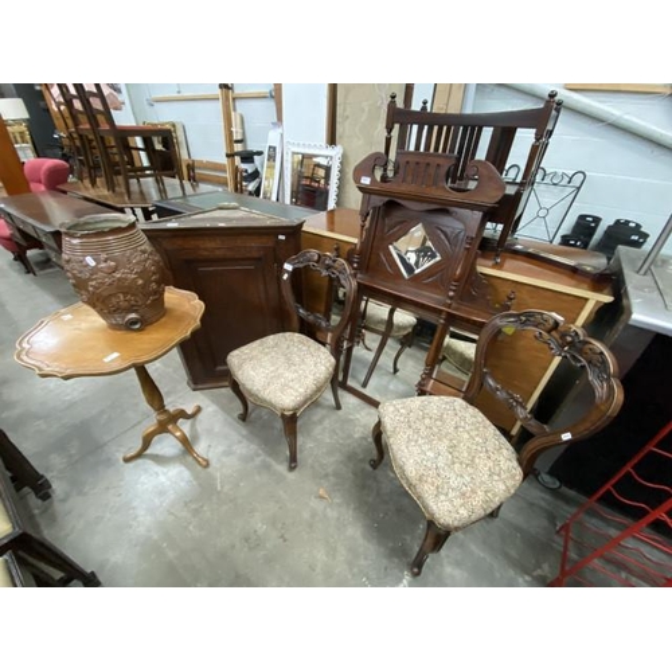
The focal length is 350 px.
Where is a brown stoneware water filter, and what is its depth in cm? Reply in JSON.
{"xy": [114, 269], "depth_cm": 97.6}
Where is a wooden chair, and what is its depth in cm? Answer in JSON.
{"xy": [472, 442], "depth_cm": 110.9}
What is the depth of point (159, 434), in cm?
154.6
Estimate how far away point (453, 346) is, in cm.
163.0
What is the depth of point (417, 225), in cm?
128.4
